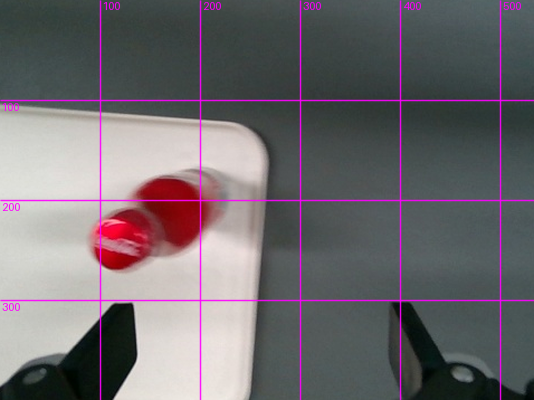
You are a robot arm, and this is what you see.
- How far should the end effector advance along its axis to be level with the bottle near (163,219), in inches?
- About 3.9 inches.
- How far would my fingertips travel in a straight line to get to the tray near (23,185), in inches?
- My estimate: 12.4 inches.
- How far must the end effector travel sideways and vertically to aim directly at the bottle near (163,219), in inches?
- Just 2.4 inches left and 0.3 inches up.
